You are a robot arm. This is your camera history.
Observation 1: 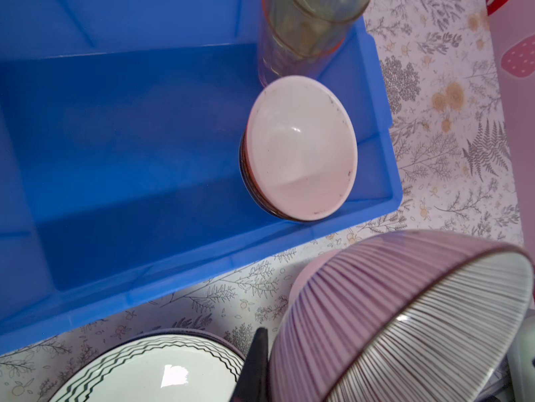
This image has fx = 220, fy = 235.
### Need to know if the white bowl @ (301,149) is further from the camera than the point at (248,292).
nope

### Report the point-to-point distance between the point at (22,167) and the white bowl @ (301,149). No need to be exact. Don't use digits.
two hundred seventy-three millimetres

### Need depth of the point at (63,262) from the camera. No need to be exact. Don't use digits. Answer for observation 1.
two hundred thirty-four millimetres

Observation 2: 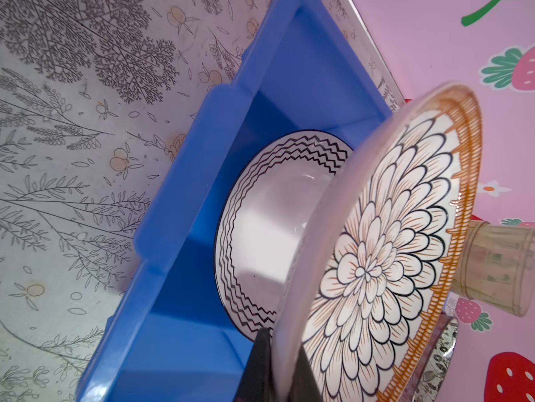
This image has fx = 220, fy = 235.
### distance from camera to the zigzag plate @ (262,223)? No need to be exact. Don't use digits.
two hundred thirty-three millimetres

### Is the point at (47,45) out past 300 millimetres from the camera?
nope

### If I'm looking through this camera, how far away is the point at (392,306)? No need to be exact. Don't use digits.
one hundred eighty-six millimetres

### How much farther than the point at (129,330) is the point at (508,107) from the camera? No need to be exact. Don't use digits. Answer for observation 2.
two hundred twelve millimetres

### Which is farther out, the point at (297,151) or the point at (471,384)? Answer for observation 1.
the point at (297,151)

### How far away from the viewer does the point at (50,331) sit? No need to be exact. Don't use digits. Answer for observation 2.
one hundred sixty-nine millimetres

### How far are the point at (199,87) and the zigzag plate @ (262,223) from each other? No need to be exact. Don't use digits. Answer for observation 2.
one hundred thirty millimetres

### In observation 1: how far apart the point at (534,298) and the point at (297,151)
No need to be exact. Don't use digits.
six hundred twenty-six millimetres

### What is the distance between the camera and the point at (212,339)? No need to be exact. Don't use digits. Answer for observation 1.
two hundred sixteen millimetres

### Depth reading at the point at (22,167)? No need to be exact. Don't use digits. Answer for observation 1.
two hundred thirty-two millimetres

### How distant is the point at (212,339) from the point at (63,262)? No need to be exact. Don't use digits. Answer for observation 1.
one hundred sixty-six millimetres

